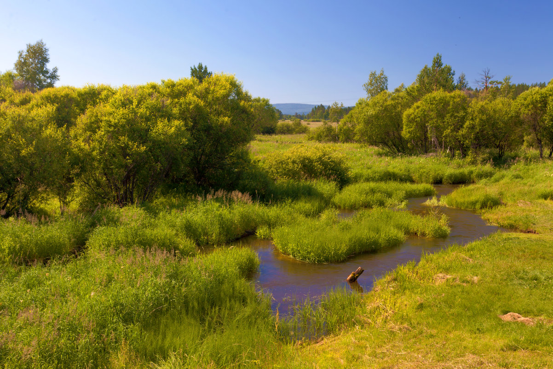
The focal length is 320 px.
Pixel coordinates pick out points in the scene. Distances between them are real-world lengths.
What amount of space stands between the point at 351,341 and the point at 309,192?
12169 mm

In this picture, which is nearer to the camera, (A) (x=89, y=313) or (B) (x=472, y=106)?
(A) (x=89, y=313)

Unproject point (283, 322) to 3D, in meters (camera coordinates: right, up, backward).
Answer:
(0.13, -2.67, -6.27)

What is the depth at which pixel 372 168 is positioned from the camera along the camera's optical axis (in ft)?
81.3

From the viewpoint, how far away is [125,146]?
12539 mm

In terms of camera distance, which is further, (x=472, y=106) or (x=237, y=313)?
(x=472, y=106)

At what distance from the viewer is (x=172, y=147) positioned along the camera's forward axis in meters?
13.4

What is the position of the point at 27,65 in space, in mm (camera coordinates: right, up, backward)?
(-37225, 17838, -48469)

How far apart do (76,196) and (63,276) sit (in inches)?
280

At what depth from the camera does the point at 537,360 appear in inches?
182

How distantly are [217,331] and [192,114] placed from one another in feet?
39.9

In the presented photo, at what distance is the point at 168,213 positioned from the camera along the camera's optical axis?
1217cm

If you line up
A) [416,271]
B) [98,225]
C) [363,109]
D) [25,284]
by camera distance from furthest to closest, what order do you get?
[363,109]
[98,225]
[416,271]
[25,284]

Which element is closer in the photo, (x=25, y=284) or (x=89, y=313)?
(x=89, y=313)

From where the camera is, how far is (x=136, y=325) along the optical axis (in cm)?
528

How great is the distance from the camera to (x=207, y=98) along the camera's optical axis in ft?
54.8

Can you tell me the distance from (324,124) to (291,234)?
4825 centimetres

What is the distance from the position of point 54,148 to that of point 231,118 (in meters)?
8.06

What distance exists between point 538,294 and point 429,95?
26.9 metres

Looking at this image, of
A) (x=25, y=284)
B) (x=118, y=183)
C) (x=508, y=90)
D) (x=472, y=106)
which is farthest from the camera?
(x=508, y=90)

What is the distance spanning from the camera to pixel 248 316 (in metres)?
6.46

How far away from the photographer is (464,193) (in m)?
17.7

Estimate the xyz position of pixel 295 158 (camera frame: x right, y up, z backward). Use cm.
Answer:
(122, 167, -2066)
